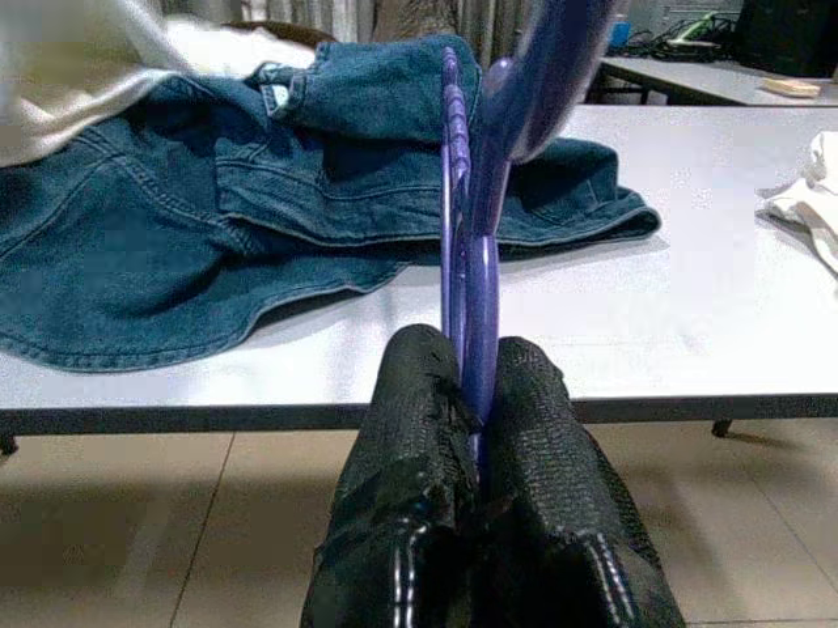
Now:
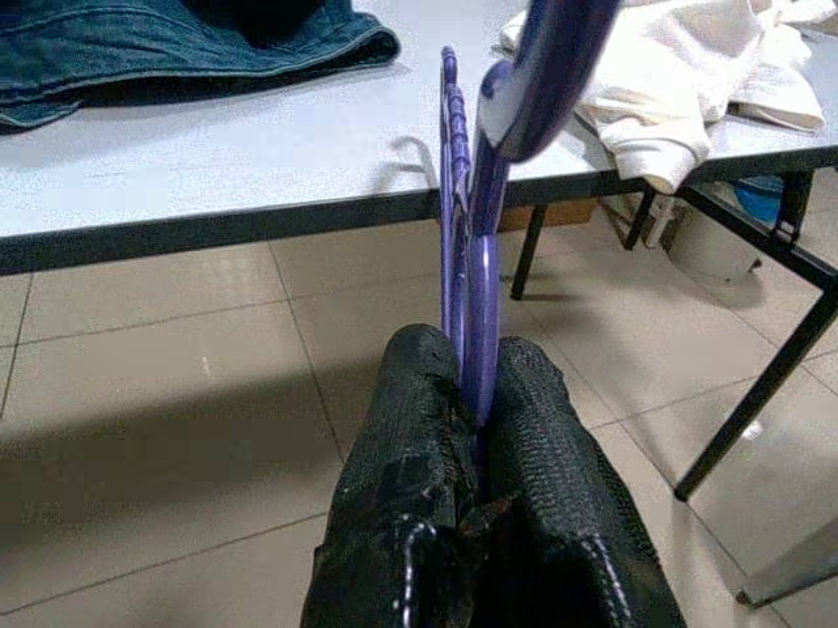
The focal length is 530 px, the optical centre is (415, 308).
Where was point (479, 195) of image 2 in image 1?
on the gripper
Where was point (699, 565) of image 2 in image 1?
out of view
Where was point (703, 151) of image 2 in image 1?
out of view
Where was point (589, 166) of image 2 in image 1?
out of view
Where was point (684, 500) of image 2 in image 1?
out of view
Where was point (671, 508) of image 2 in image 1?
out of view
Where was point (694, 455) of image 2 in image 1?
out of view
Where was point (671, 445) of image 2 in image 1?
out of view
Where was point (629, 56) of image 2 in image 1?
out of view
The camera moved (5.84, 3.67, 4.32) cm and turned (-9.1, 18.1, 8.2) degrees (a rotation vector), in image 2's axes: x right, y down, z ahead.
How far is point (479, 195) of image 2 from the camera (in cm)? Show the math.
Same point in image 1: it moves with the camera, so can't triangulate
Depth by eye ≈ 6.5 cm
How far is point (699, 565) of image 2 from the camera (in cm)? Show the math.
Same point in image 1: out of view, so can't triangulate
Depth by eye ≈ 85.8 cm
